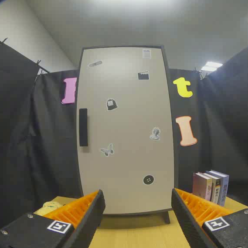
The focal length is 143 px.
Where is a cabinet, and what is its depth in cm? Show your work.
Position in the image: (126, 134)
Endpoints: (77, 132), (172, 128)
Apparent size = sqrt((172 - 77)^2 + (132 - 128)^2) = 95 px
True size: about 33.8 cm
Distance from the camera = focal length * true size / apparent size = 143 * 33.8 / 95 = 50.9 cm
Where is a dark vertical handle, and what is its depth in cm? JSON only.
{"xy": [82, 126], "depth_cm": 47.1}
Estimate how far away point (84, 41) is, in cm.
200.4
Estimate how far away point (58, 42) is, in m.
1.857
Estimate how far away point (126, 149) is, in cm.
48.6
